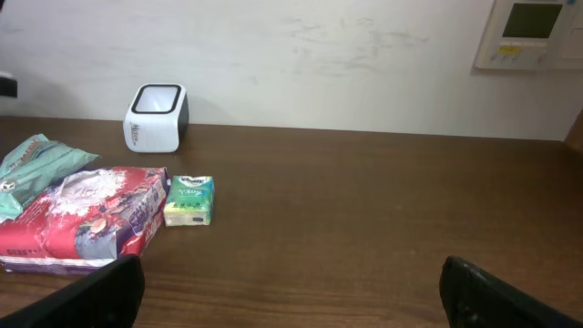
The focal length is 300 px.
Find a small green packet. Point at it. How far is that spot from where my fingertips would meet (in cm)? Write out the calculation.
Where the fingertips would meet: at (288, 271), depth ≈ 9.5 cm
Small green packet: at (189, 201), depth ≈ 35.2 cm
Ahead = object depth - fingertip depth = 35.2 - 9.5 = 25.7 cm
Right of the fingertips ≈ -11.9 cm
Down from the fingertips ≈ 1.2 cm
Total distance = √(ahead² + right² + down²) = √(25.7² + (-11.9)² + 1.2²) = 28.3 cm
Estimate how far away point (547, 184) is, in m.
0.48
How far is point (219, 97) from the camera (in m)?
0.61
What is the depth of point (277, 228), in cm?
36.3
